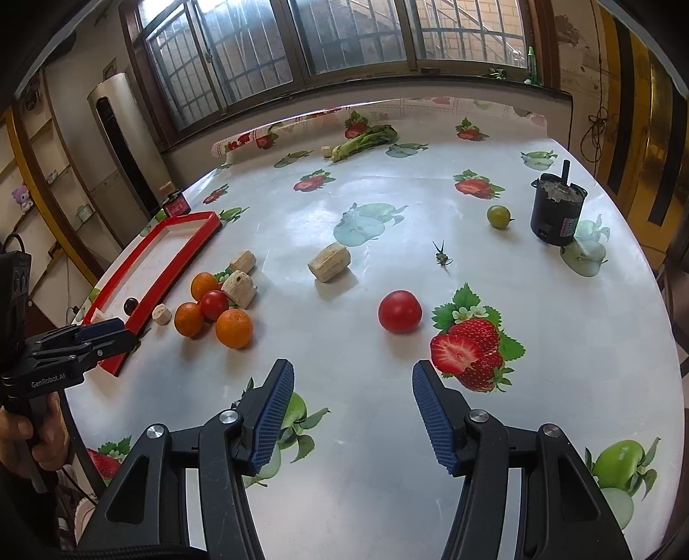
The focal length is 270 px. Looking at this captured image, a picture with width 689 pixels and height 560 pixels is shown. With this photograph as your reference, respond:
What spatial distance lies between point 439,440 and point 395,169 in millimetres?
411

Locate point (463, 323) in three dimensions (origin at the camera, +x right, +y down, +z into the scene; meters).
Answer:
(0.089, 0.021, 0.197)

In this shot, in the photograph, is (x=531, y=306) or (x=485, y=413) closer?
(x=485, y=413)

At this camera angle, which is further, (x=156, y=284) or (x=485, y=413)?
(x=156, y=284)

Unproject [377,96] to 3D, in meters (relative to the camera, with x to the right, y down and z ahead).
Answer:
(0.128, -0.983, 1.027)

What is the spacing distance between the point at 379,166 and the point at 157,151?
2089 mm

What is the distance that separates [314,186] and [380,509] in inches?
16.93

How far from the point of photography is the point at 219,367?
217mm

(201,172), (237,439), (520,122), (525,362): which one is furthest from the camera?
(201,172)

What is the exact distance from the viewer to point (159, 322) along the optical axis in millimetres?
265

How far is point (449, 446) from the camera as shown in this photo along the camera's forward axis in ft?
0.226

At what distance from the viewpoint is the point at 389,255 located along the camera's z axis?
0.265 m

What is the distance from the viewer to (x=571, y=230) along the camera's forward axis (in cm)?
20.6

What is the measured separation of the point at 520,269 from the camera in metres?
0.217

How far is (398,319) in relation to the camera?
0.192m

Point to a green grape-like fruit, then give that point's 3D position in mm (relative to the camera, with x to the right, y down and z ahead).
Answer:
[498,216], at (161, -88, 249)

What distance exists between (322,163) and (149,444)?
53.1 centimetres

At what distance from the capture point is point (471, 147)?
0.425 metres

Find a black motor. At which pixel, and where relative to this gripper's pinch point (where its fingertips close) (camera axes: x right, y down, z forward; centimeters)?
(556, 215), offset (20.9, -12.0, 7.3)
